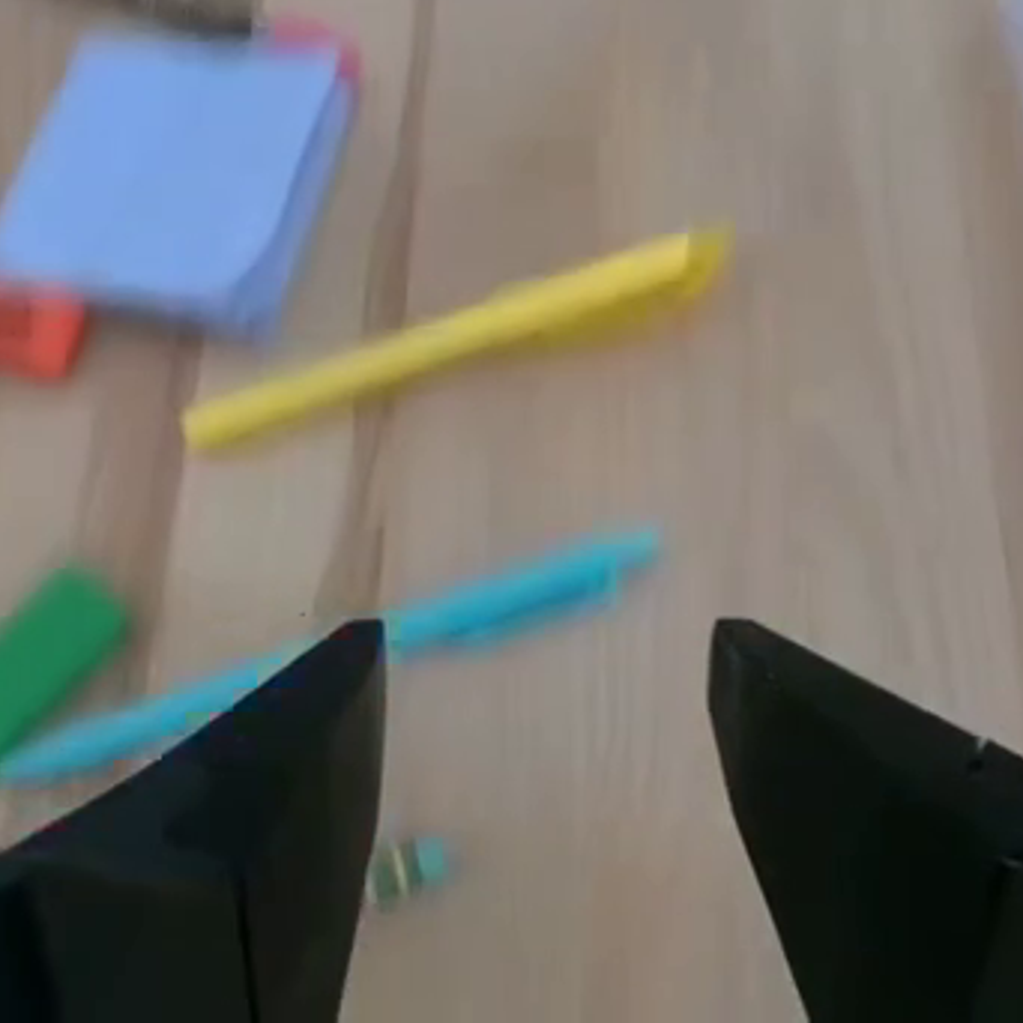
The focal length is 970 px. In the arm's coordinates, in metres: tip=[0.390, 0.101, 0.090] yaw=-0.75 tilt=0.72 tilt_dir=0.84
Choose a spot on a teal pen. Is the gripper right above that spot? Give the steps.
Teal pen: at (563, 584)
Going straight down, the gripper lands at: (513, 742)
Offset right in the picture ≈ 0.011 m
Offset up in the picture ≈ 0.032 m
Picture right, in the arm's axes = (cos(yaw), sin(yaw)) = (cos(-0.75), sin(-0.75)) = (0.732, -0.682)
Picture up, in the arm's axes = (-sin(yaw), cos(yaw)) = (0.682, 0.732)
Move = offset right × picture right + offset up × picture up = 0.011 × (0.732, -0.682) + 0.032 × (0.682, 0.732) = (0.030, 0.016) m
Target = tip + move = (0.390, 0.101) + (0.030, 0.016) = (0.420, 0.117) m
Distance to move = √(0.030² + 0.016²) = 0.034 m
Lined up (within 0.02 m)? 0.034 ≥ 0.02, so no
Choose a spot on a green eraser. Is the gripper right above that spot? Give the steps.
Green eraser: at (61, 635)
Going straight down, the gripper lands at: (513, 742)
Offset right in the picture ≈ -0.095 m
Offset up in the picture ≈ 0.020 m
Picture right, in the arm's axes = (cos(yaw), sin(yaw)) = (cos(-0.75), sin(-0.75)) = (0.732, -0.682)
Picture up, in the arm's axes = (-sin(yaw), cos(yaw)) = (0.682, 0.732)
Move = offset right × picture right + offset up × picture up = -0.095 × (0.732, -0.682) + 0.020 × (0.682, 0.732) = (-0.056, 0.079) m
Target = tip + move = (0.390, 0.101) + (-0.056, 0.079) = (0.334, 0.180) m
Distance to move = √((-0.056)² + 0.079²) = 0.097 m
Lined up (within 0.02 m)? 0.097 ≥ 0.02, so no
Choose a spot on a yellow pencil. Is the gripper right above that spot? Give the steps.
Yellow pencil: at (650, 276)
Going straight down, the gripper lands at: (513, 742)
Offset right in the picture ≈ 0.034 m
Offset up in the picture ≈ 0.106 m
Picture right, in the arm's axes = (cos(yaw), sin(yaw)) = (cos(-0.75), sin(-0.75)) = (0.732, -0.682)
Picture up, in the arm's axes = (-sin(yaw), cos(yaw)) = (0.682, 0.732)
Move = offset right × picture right + offset up × picture up = 0.034 × (0.732, -0.682) + 0.106 × (0.682, 0.732) = (0.097, 0.054) m
Target = tip + move = (0.390, 0.101) + (0.097, 0.054) = (0.487, 0.155) m
Distance to move = √(0.097² + 0.054²) = 0.111 m
Lined up (within 0.02 m)? 0.111 ≥ 0.02, so no
